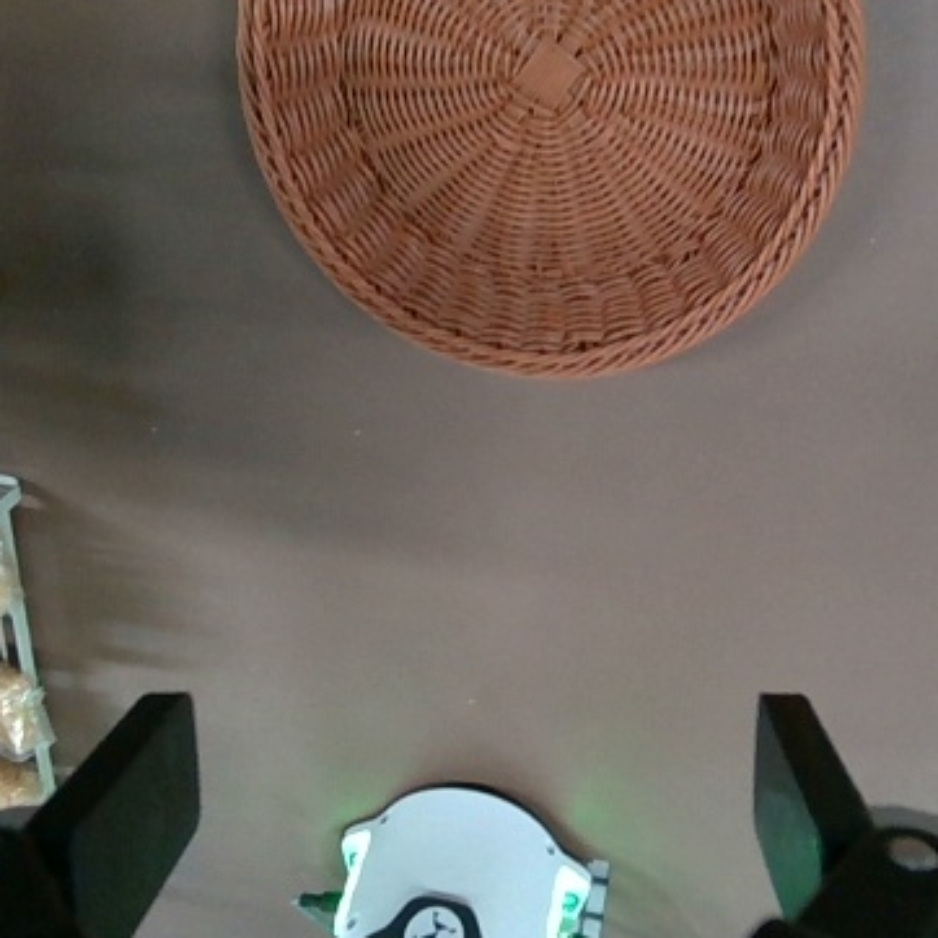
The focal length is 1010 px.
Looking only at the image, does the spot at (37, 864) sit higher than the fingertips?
no
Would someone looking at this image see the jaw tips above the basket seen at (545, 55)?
no
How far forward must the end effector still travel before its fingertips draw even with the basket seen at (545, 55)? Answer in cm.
36.6
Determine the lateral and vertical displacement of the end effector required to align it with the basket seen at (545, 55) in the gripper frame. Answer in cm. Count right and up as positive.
(0.7, 16.1)
